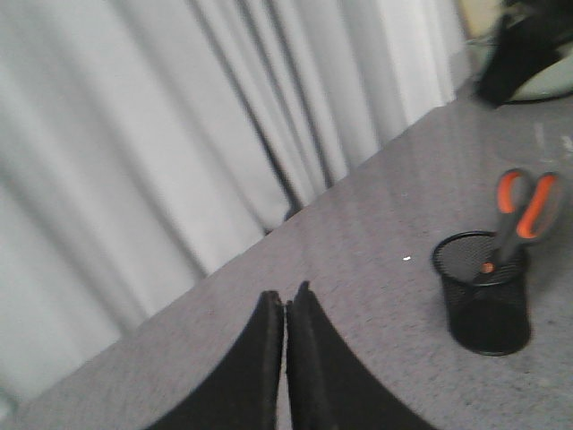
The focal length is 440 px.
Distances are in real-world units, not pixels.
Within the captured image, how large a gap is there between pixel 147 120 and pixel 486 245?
0.461 m

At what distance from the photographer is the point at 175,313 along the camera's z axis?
675mm

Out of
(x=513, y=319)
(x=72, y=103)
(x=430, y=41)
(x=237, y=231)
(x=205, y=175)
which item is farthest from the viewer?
(x=430, y=41)

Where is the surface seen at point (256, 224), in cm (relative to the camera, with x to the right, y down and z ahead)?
(-5.4, 4.8, 77.8)

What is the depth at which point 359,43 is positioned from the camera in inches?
33.55

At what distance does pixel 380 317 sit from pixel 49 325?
0.428 m

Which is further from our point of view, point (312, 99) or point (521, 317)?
point (312, 99)

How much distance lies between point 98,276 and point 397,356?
1.375 ft

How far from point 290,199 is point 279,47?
0.267 m

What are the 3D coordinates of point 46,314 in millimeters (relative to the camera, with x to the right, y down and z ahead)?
(-310, 151, 573)

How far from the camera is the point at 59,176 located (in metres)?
0.568

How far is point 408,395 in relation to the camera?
1.445 ft

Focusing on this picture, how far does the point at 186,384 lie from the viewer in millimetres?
544

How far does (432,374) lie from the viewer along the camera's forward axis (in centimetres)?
45.3

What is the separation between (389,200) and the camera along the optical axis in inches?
30.77

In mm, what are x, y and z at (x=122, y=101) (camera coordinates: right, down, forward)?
(-220, -128, 594)

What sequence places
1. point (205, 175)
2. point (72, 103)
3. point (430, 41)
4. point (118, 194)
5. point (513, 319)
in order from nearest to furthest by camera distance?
point (513, 319)
point (72, 103)
point (118, 194)
point (205, 175)
point (430, 41)

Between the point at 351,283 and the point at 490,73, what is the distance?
0.352 metres

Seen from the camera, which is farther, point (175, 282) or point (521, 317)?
point (175, 282)

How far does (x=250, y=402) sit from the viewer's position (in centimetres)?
6.6

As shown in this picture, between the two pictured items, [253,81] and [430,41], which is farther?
[430,41]

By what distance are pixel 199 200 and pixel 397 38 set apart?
528mm

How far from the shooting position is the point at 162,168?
64.7 centimetres
